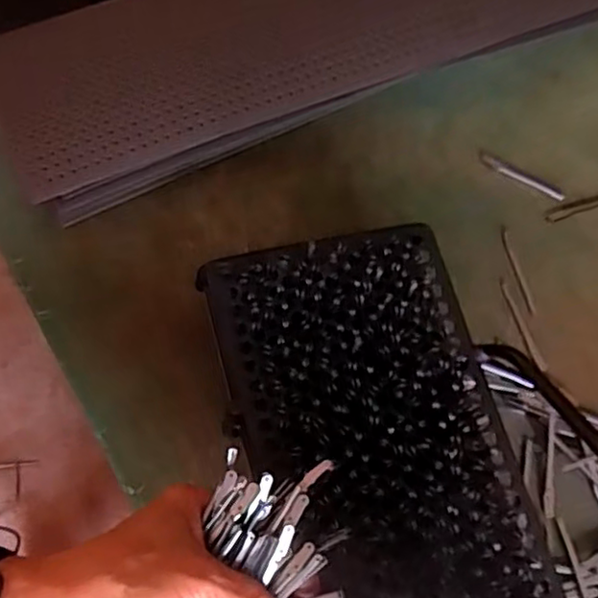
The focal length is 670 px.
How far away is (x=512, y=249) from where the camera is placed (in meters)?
0.531

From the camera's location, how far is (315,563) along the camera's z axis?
0.304m

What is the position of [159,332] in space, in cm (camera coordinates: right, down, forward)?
(-9.7, 2.4, 45.6)

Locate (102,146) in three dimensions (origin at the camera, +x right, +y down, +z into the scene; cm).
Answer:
(-13.9, -10.5, 47.0)

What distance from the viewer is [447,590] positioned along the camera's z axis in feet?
1.092

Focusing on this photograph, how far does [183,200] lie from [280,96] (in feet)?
0.339

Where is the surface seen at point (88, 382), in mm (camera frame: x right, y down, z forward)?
(-141, 56, 430)

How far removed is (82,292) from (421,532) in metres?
0.274

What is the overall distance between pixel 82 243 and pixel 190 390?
135mm

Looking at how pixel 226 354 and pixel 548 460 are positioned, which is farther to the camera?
pixel 548 460

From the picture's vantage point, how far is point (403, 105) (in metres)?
0.557

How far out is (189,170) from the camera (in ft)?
1.647

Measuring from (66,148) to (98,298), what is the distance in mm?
107

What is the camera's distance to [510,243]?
534 millimetres

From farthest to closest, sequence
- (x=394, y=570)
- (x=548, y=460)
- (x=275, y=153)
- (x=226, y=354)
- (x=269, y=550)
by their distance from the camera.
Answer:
(x=275, y=153) > (x=548, y=460) > (x=226, y=354) > (x=394, y=570) > (x=269, y=550)

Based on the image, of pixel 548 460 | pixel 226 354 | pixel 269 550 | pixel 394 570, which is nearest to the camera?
pixel 269 550

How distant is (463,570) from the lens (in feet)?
1.112

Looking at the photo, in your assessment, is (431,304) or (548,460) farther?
(548,460)

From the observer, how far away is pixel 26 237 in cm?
45.9

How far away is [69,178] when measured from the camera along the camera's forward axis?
1.508 feet

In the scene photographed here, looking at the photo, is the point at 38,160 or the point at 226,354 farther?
the point at 38,160

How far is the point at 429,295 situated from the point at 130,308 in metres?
0.200

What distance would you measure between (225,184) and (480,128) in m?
0.209
